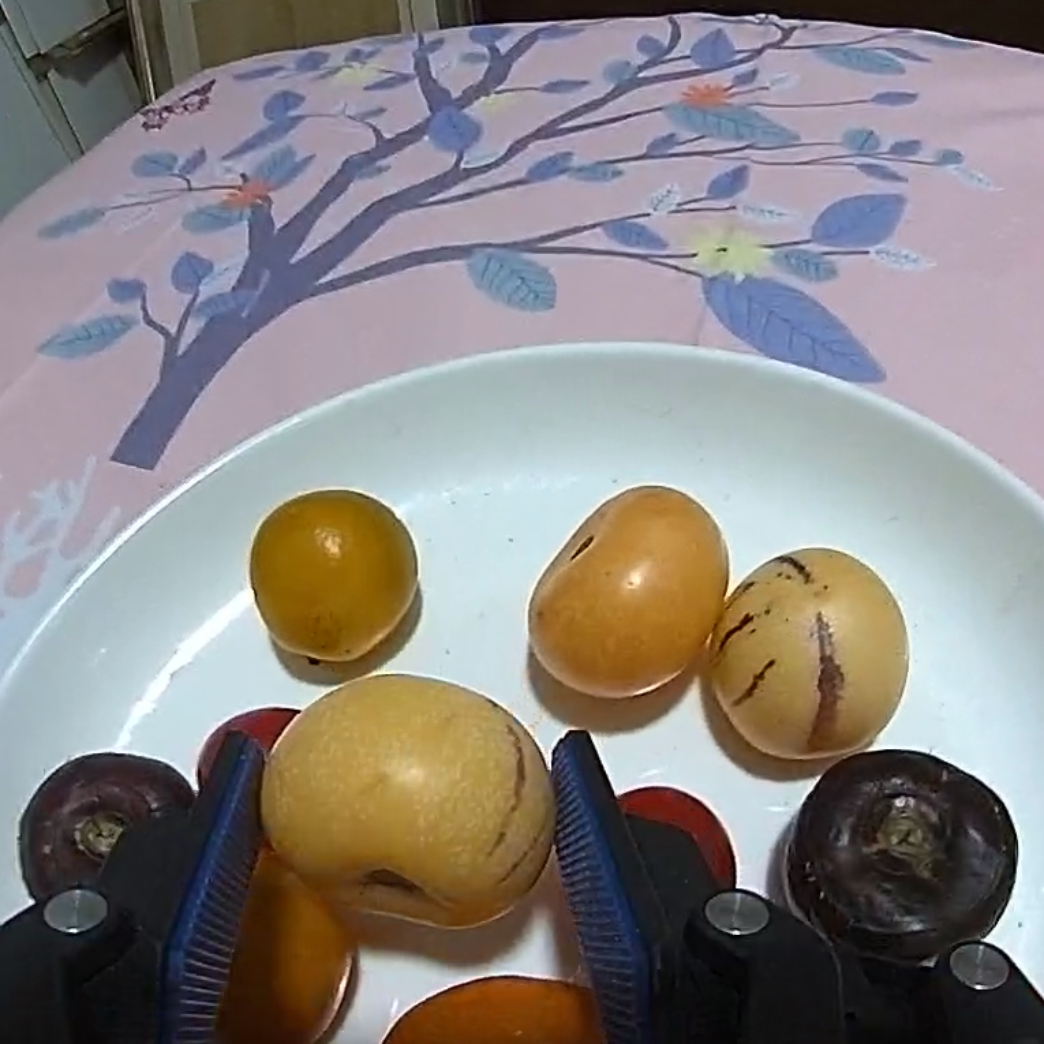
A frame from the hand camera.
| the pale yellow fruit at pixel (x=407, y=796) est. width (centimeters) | 4 |
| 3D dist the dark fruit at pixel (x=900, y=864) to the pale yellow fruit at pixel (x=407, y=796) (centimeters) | 8 |
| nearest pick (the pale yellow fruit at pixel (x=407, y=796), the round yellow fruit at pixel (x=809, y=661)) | pale yellow fruit |
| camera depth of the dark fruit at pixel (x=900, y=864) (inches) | 4 |
